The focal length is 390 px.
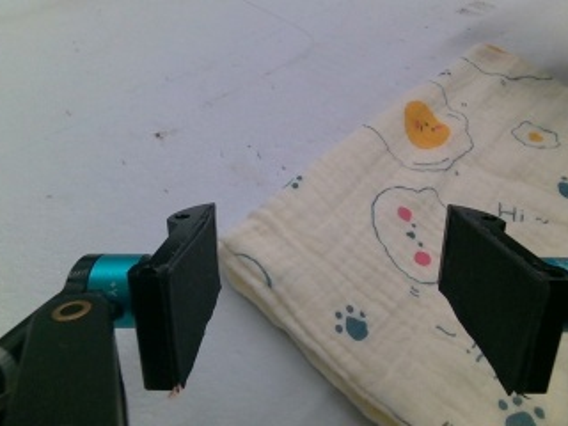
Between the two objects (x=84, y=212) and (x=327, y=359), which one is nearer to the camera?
(x=327, y=359)

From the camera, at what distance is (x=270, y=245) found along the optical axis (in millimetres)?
165

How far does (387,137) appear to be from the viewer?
0.22 metres

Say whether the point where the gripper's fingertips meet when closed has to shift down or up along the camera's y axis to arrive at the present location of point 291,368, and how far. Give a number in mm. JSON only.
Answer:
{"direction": "down", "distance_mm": 51}

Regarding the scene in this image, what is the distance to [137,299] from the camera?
0.232 ft

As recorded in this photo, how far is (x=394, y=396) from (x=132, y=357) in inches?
3.75

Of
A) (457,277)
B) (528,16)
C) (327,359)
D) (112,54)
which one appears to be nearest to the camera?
(457,277)

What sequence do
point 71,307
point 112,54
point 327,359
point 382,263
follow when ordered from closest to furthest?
1. point 71,307
2. point 327,359
3. point 382,263
4. point 112,54

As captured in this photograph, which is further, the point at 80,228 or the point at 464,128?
the point at 464,128

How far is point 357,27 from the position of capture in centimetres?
33.6

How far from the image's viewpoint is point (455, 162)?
0.23 meters

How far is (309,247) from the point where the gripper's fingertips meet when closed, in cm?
5.8

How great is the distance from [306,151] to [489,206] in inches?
4.15

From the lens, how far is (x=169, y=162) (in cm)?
20.9

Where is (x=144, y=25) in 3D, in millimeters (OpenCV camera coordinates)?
(-109, -147, 303)

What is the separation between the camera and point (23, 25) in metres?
0.29

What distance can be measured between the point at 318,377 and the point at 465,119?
7.60 inches

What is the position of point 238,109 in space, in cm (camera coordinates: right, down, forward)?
(-2.8, -6.6, 24.4)

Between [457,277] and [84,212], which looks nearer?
[457,277]

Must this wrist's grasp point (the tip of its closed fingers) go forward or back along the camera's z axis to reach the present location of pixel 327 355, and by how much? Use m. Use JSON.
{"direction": "forward", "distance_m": 0.030}

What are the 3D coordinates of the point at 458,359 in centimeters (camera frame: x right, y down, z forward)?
(7.0, 5.9, 15.2)

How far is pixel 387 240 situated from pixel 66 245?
0.480 feet

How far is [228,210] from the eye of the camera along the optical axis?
191 millimetres

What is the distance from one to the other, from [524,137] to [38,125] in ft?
0.98

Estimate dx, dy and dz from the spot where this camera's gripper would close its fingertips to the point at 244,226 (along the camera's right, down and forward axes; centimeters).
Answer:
(-2.9, -0.2, 5.4)

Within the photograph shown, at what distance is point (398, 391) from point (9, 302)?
0.504ft

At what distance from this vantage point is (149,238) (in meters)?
0.18
